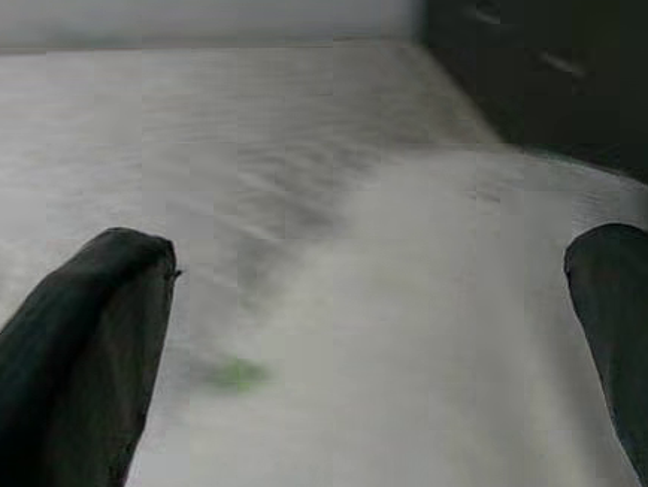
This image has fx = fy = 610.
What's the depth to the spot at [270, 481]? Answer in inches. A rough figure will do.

13 in

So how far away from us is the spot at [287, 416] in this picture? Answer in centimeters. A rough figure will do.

37 cm

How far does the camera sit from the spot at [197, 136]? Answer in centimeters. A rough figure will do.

94 cm

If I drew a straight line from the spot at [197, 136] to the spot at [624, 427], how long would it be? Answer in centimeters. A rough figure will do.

90 cm

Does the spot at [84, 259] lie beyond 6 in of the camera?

No

